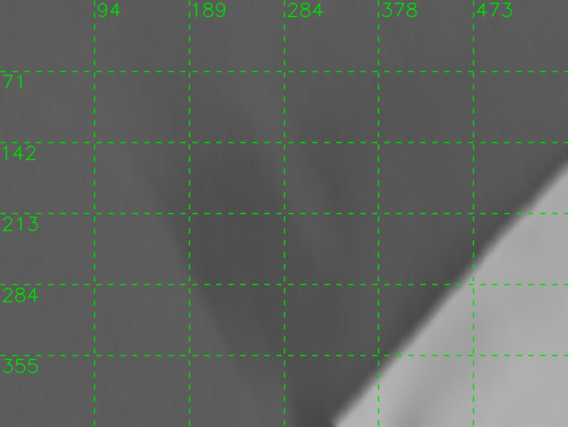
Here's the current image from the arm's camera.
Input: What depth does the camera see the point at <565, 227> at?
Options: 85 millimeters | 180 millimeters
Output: 180 millimeters
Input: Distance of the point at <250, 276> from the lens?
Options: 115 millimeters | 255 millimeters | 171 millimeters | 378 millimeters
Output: 171 millimeters
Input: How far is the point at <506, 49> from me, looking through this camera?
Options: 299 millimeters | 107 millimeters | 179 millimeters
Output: 179 millimeters
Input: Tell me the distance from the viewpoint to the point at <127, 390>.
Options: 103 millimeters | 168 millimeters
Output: 168 millimeters
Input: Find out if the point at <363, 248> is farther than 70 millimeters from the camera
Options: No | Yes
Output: Yes
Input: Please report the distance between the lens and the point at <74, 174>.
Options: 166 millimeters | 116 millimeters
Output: 166 millimeters
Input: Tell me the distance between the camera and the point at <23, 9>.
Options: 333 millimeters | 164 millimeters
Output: 164 millimeters
